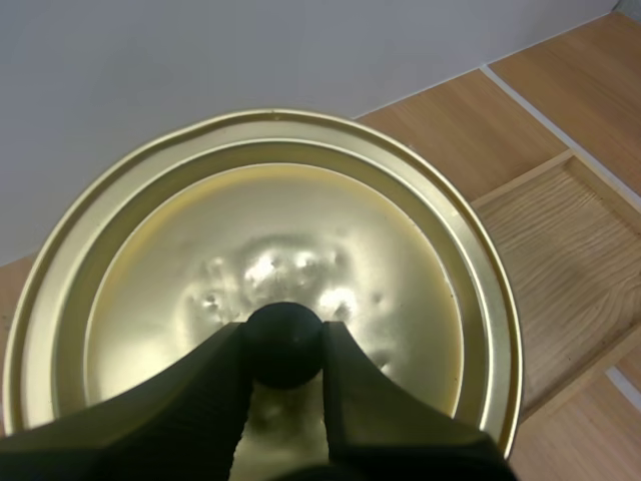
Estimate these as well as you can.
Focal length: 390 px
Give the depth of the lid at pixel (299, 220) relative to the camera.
15.5 cm
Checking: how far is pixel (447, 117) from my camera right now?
42.1 cm
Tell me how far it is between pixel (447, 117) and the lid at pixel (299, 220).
32.6 cm
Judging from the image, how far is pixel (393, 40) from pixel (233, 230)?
27.4 cm
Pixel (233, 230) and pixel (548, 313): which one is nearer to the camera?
pixel (233, 230)
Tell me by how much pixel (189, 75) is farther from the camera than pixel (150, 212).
10.9 cm
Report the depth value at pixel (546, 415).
25.8 cm
